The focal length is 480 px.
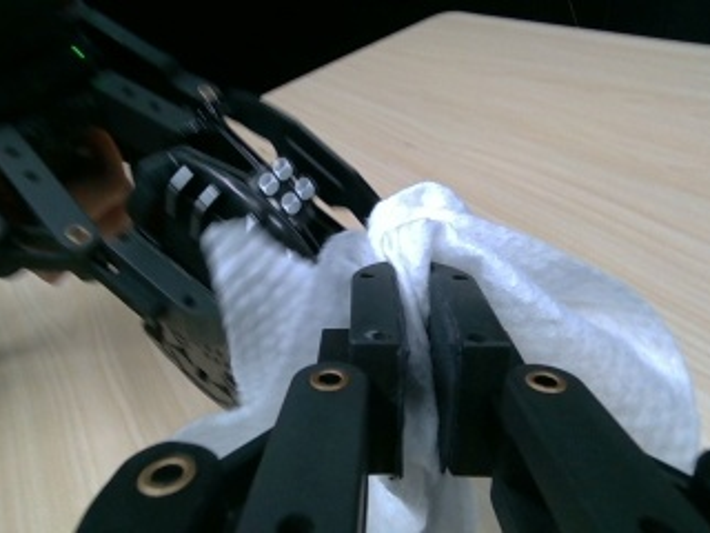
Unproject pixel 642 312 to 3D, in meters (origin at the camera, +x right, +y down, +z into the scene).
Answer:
(0.069, 0.011, 0.114)

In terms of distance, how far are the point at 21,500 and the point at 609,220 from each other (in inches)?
13.14

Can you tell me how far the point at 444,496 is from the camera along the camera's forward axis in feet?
0.277

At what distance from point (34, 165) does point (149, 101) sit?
0.138 ft

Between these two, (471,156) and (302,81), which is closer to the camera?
(471,156)

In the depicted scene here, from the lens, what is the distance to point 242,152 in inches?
6.34

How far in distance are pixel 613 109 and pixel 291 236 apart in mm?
332

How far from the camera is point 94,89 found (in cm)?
16.0

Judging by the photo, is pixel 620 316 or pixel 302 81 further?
pixel 302 81

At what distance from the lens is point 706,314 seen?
21.7cm

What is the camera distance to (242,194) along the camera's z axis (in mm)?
140

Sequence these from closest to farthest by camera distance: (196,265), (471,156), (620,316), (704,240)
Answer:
1. (620,316)
2. (196,265)
3. (704,240)
4. (471,156)

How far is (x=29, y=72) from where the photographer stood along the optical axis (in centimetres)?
14.9

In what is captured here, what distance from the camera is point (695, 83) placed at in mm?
367

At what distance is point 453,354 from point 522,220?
23.6 centimetres

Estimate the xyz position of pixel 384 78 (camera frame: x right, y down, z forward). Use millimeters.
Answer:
(32, -196, 502)

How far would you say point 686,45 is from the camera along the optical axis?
0.415 m
